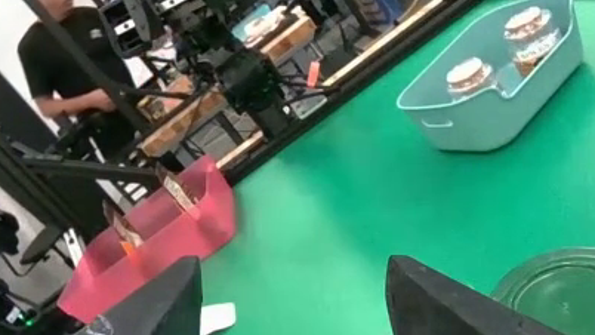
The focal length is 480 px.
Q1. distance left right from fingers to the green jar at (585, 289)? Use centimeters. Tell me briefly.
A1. Approximately 7.9 cm right.

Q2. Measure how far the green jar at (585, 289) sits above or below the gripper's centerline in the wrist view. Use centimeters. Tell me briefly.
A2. 1.4 cm down in the wrist view.

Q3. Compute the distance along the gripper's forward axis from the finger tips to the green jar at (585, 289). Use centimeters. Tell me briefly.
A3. Roughly 1.8 cm ahead of the tips.

